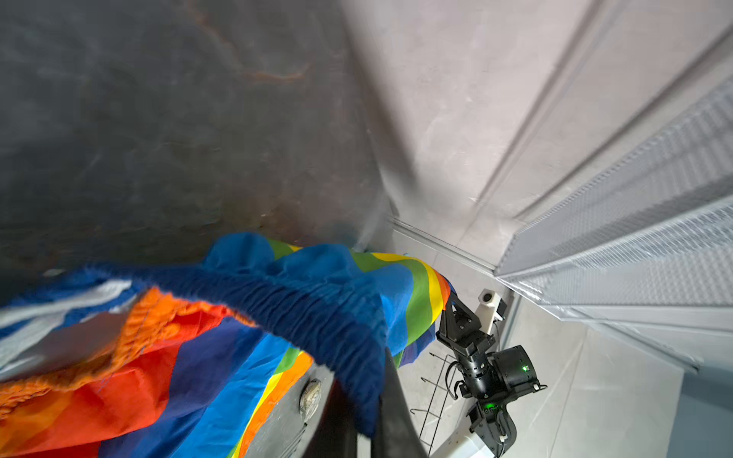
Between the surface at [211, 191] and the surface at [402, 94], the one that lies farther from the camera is the surface at [402, 94].
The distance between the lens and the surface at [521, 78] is 0.254 meters.
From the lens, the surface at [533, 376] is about 0.465 meters away.
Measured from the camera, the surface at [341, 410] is 0.068 meters away.
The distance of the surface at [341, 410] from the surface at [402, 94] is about 0.351 meters.
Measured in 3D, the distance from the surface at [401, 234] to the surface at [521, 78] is 0.769 meters.
